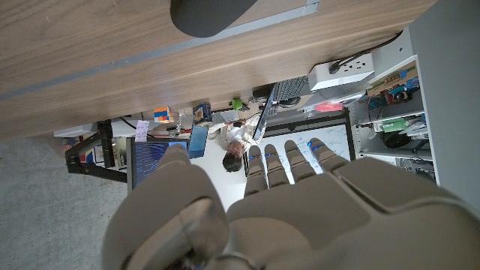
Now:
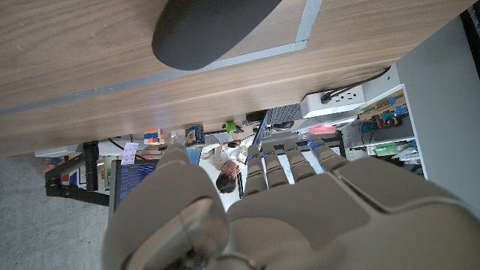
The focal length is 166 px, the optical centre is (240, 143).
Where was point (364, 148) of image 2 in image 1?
[371, 125]
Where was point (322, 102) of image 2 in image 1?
[331, 72]
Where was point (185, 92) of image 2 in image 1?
[196, 64]
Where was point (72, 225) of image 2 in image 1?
[92, 201]
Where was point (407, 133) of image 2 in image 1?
[417, 108]
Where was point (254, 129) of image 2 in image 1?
[260, 106]
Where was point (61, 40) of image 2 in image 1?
[86, 9]
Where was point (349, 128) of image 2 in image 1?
[356, 105]
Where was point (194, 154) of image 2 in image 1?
[202, 134]
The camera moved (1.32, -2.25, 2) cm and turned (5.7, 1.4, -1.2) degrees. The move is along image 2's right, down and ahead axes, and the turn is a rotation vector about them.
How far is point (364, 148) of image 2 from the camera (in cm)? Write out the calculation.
In image 1: (371, 125)
Lens distortion: small
Without the rotation = (371, 125) rotated by (-5.7, -1.4, 1.2) degrees = (364, 144)
Disparity in y = 144 - 148 = -4 px, too small to triangulate
Depth: about 181.0 cm
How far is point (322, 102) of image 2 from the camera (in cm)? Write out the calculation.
In image 1: (331, 72)
Lens distortion: small, but non-square pixels can throw off triangulation
Depth: about 42.3 cm
